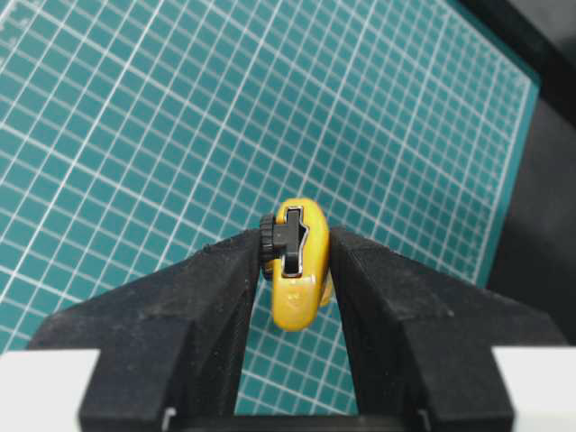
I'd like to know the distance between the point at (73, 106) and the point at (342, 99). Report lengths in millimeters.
I get 136 mm.
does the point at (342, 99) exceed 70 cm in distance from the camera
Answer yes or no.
No
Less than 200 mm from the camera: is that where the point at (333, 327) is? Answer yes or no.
No
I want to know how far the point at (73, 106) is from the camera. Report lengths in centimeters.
24.0 cm from the camera.
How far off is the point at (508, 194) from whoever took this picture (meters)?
Maybe 0.366 m.
